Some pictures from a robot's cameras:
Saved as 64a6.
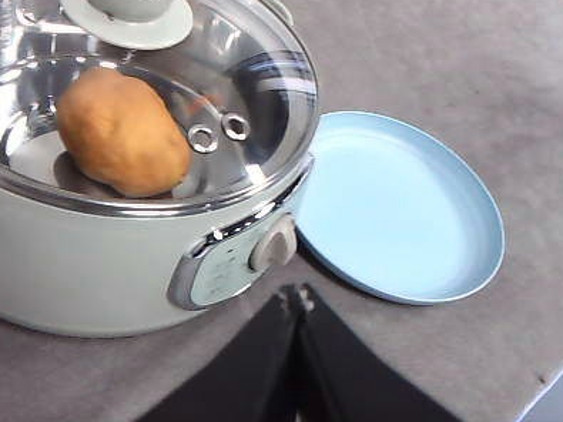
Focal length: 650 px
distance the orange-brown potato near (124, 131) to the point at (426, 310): 0.26 meters
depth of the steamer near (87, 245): 0.31 meters
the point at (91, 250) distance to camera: 0.32 meters
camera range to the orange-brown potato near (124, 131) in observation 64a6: 0.39 meters
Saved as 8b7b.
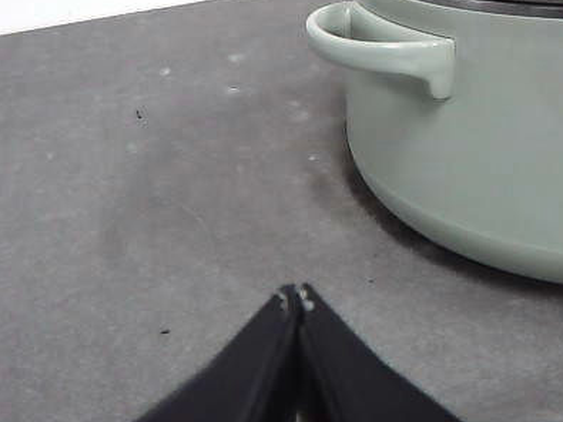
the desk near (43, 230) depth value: 0.39 meters
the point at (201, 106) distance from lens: 0.51 meters
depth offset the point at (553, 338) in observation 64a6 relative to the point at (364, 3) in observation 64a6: -0.26 meters
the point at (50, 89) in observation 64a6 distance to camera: 0.45 meters
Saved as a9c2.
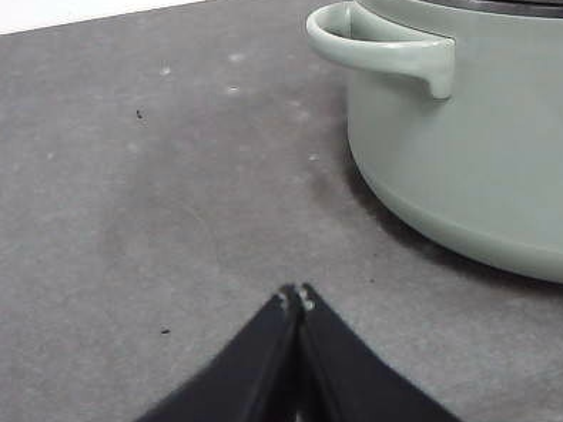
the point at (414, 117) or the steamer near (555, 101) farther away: the point at (414, 117)
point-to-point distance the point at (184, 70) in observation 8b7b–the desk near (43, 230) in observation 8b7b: 0.24 meters
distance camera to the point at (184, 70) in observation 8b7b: 0.58 meters
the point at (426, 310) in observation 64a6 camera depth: 0.50 meters
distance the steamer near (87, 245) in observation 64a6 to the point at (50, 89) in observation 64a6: 0.19 meters
